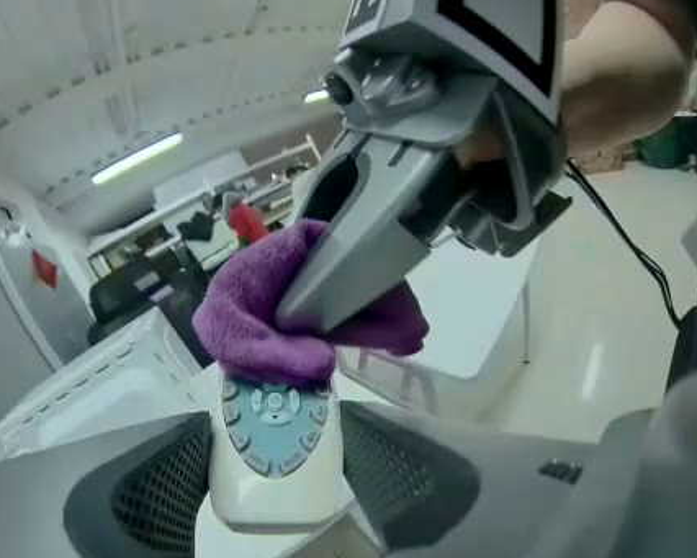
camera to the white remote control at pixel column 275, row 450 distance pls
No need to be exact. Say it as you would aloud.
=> Three inches.
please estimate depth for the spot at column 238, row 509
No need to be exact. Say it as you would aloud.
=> Three inches.
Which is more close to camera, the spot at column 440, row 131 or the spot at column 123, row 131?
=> The spot at column 440, row 131.
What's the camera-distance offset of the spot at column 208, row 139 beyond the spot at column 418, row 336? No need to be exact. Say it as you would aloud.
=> One hundred twenty-seven inches.
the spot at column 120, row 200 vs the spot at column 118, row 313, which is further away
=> The spot at column 120, row 200.
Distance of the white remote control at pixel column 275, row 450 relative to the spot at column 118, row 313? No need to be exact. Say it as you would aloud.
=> Forty-three inches.
